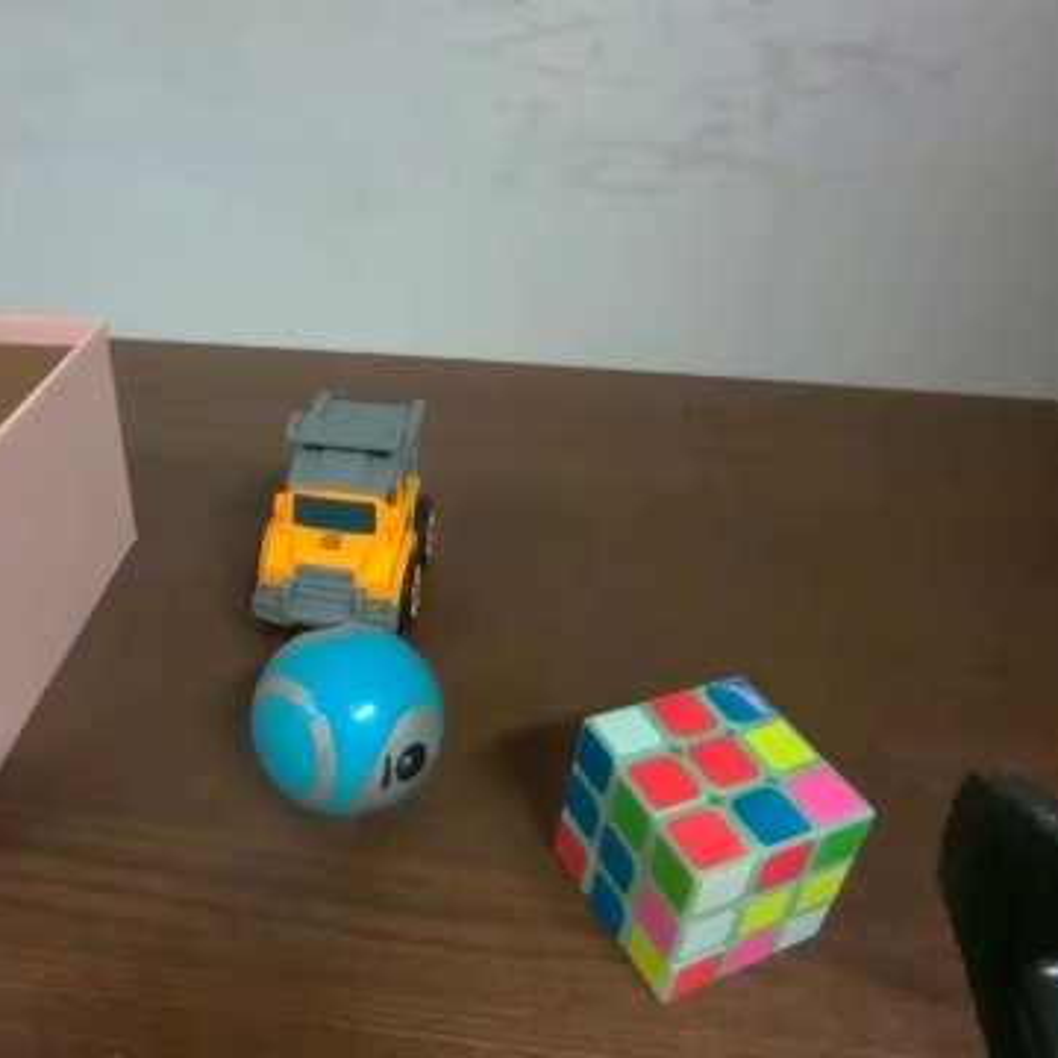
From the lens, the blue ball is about 27.6 cm away.
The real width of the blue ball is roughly 5.7 cm.
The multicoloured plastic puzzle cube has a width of 7.5 cm.
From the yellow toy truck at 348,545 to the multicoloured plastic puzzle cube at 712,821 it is 16.9 cm.
